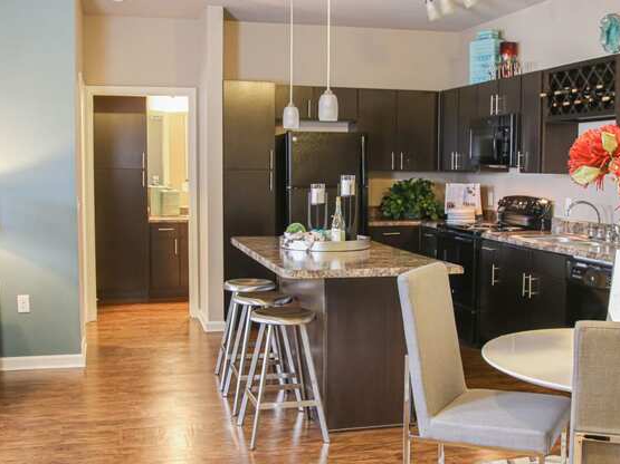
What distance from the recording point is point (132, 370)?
207 inches

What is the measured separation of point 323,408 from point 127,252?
470 cm

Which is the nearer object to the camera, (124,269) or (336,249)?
(336,249)

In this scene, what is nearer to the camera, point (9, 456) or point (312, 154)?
point (9, 456)

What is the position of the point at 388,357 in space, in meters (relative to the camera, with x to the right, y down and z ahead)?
(0.40, 0.64, 3.98)

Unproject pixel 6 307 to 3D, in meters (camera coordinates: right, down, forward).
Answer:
(-1.99, 0.49, 5.19)

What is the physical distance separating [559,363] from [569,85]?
10.6 feet

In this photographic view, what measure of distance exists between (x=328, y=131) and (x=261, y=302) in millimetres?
3219

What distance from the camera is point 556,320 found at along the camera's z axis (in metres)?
4.88

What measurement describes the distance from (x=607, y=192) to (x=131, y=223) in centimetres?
482

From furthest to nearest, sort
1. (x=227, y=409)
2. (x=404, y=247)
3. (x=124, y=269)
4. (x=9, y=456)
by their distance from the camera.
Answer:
1. (x=124, y=269)
2. (x=404, y=247)
3. (x=227, y=409)
4. (x=9, y=456)

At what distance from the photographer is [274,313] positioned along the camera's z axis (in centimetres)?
397

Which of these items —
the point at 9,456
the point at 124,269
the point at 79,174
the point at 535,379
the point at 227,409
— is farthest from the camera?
the point at 124,269

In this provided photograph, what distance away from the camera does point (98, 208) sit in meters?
8.09

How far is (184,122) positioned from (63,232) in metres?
3.68

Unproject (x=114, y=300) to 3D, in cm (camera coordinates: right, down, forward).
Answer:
(-201, 71, 814)

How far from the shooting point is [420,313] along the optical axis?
2706 millimetres

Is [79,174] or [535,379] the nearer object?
[535,379]

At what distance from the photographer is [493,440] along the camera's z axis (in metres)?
2.61

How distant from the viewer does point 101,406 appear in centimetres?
445

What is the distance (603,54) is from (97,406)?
12.9 ft

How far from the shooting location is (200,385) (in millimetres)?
4902

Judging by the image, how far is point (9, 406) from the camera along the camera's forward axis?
446cm
